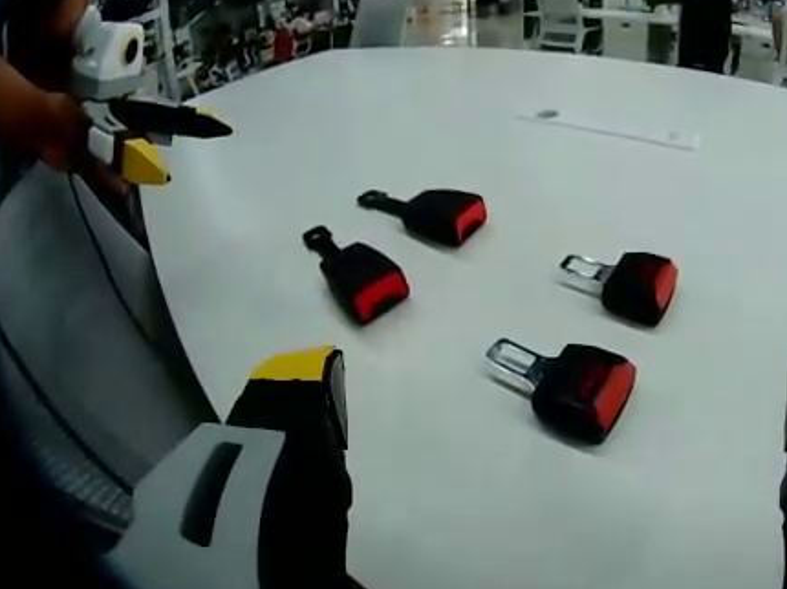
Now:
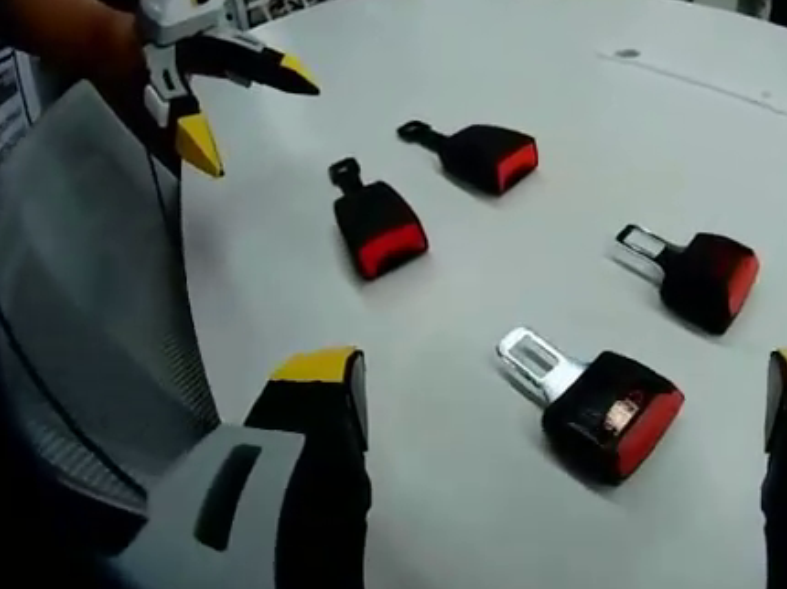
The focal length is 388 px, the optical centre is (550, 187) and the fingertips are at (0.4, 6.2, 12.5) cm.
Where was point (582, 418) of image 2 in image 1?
[562, 394]
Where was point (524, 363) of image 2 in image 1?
[506, 366]
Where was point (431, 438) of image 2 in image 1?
[443, 436]
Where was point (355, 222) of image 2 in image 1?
[343, 277]
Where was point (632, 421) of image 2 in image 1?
[601, 388]
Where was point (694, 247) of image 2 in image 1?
[623, 264]
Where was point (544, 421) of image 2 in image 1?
[533, 401]
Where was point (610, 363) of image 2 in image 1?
[574, 351]
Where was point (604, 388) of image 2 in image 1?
[574, 371]
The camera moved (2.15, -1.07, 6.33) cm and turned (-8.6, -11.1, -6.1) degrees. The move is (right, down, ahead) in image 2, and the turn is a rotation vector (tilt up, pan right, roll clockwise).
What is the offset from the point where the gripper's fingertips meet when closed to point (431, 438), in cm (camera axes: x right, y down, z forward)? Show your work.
Same point in image 1: (443, 436)
Lens distortion: significant, but it mostly cancels in the depth
Corrected for the turn = (443, 436) rotated by (8.6, 11.1, 6.1) degrees = (506, 346)
Shift in y = 346 − 438 = -92 px
Pixels from centre = 346 − 187 = 159 px
Depth = (focal length × move down − pixels from centre × move ahead) / shift = (388 × (-1.07) − 159 × 6.33) / (-92) = (-415.16 − 1006.47) / (-92) = -1421.63 / (-92) = 15.5 cm
Right of the camera ≈ -5.8 cm
Down from the camera ≈ 12.4 cm
Offset = (right, down, depth) − fingertips = (-5.8, 12.4, 15.5) − (0.4, 6.2, 12.5) = (-6.2, 6.2, 3.0) cm
Would the fingertips close on that exact spot? no
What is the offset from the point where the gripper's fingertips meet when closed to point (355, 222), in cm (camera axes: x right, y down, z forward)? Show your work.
Same point in image 1: (343, 277)
Lens distortion: too large to triangulate
Depth by eye ≈ 23.7 cm
Right of the camera ≈ -13.1 cm
Down from the camera ≈ 2.4 cm
Offset = (right, down, depth) − fingertips = (-13.1, 2.4, 23.7) − (0.4, 6.2, 12.5) = (-13.5, -3.8, 11.2) cm
Would the fingertips close on that exact spot? no
